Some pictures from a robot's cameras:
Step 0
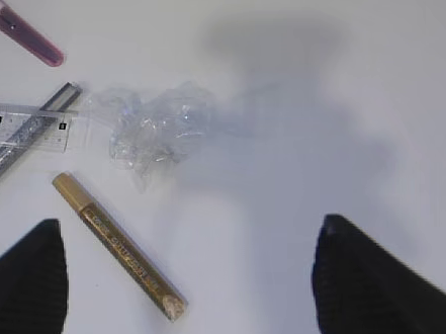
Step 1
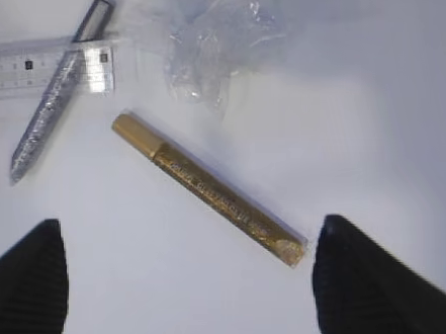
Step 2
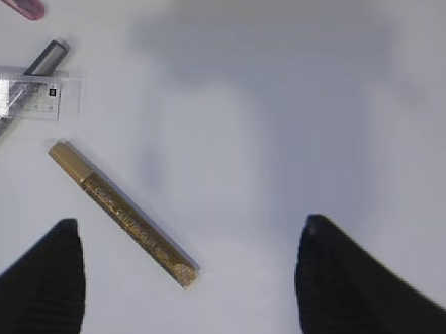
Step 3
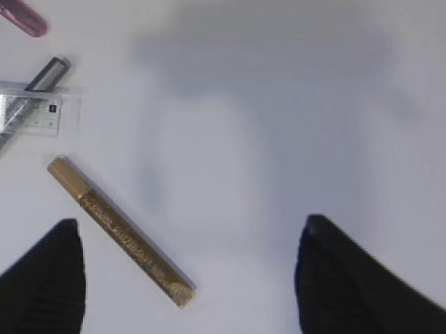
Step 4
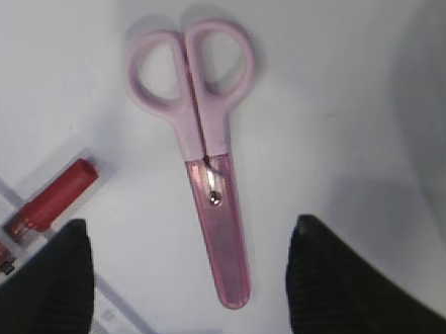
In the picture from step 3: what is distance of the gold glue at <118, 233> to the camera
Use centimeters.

33.1

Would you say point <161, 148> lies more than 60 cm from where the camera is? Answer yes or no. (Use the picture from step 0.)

No.

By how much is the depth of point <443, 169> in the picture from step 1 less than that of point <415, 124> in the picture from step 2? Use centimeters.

6.9

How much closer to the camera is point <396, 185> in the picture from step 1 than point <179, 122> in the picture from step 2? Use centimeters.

7.1

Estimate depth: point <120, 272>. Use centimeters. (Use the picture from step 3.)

34.4

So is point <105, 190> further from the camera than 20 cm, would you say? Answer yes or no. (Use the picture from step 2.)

Yes.

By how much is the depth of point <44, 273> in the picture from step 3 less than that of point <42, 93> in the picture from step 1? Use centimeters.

20.2

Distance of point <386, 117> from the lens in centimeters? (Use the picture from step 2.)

32.7

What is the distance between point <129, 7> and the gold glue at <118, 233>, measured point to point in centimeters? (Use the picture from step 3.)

15.5

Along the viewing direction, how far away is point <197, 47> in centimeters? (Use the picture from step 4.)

19.5

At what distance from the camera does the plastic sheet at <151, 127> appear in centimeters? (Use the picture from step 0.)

36.9

